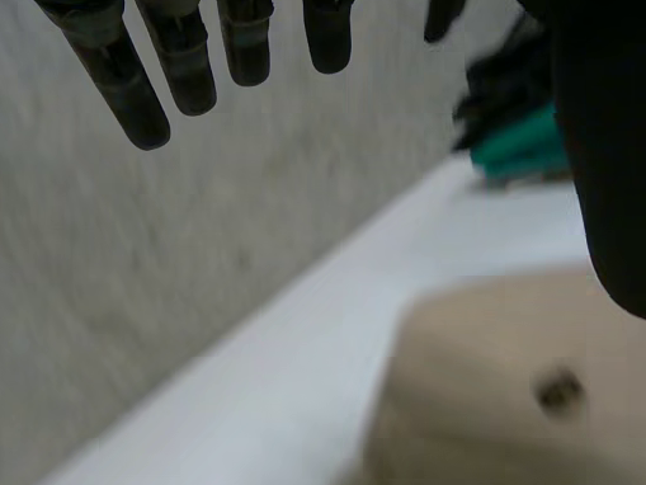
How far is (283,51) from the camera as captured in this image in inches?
29.03

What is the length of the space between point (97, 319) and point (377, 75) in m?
0.560

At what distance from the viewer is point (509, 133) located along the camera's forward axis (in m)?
0.522

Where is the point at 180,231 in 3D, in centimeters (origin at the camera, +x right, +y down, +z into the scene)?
(-18.2, -1.4, 64.7)

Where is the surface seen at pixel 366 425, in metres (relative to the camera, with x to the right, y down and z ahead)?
(0.029, 0.123, 0.328)

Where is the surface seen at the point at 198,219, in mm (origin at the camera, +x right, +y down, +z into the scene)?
(-162, -30, 660)

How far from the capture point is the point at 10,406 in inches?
21.33

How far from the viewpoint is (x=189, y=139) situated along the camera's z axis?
65.9cm

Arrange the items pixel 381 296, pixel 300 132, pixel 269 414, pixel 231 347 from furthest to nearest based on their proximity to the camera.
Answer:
pixel 300 132
pixel 231 347
pixel 381 296
pixel 269 414

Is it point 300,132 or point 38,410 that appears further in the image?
point 300,132

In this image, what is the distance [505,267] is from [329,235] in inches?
14.62

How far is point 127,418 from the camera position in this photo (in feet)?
1.960

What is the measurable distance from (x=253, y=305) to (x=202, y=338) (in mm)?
82

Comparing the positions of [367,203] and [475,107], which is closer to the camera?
[475,107]

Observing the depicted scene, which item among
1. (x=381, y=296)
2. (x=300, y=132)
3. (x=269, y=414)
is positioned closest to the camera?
(x=269, y=414)

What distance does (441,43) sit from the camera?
905mm

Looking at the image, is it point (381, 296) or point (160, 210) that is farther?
point (160, 210)

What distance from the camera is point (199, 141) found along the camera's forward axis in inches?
26.23

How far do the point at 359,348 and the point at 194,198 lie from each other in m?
0.335

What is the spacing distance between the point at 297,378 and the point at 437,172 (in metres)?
0.524

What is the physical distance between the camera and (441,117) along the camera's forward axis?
897 millimetres

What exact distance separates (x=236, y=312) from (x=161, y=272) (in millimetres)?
113

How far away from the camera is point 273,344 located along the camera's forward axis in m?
0.551
